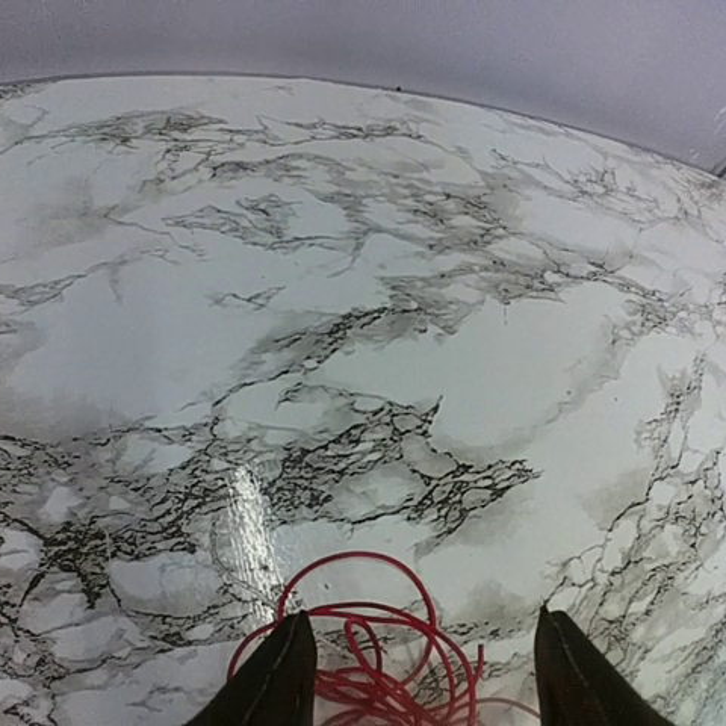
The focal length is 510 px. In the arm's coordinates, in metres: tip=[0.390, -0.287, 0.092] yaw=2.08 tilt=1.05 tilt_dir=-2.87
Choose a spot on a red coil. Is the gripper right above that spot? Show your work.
Red coil: at (378, 696)
Where the gripper would land: (336, 650)
Offset right in the picture ≈ 0.015 m
Offset up in the picture ≈ -0.016 m
Picture right, in the arm's axes = (cos(yaw), sin(yaw)) = (cos(2.08), sin(2.08)) = (-0.487, 0.873)
Picture up, in the arm's axes = (-sin(yaw), cos(yaw)) = (-0.873, -0.487)
Move = offset right · picture right + offset up · picture up = 0.015 · (-0.487, 0.873) + (-0.016) · (-0.873, -0.487) = (0.007, 0.021) m
Target = tip + move = (0.390, -0.287) + (0.007, 0.021) = (0.397, -0.266) m
Length of the move = √(0.007² + 0.021²) = 0.022 m
Lined up (within 0.02 m)? 0.022 ≥ 0.02, so no
